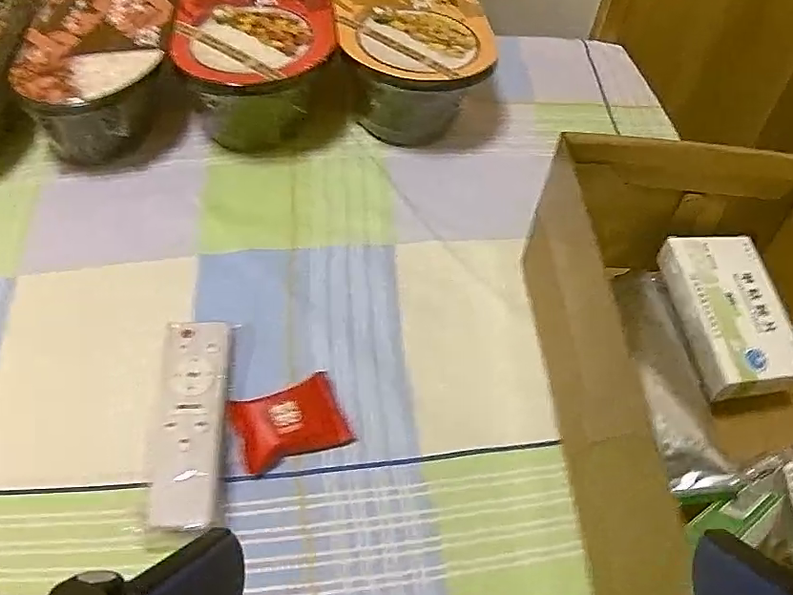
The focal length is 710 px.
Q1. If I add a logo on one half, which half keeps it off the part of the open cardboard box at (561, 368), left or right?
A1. left

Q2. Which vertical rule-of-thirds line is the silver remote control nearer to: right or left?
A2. left

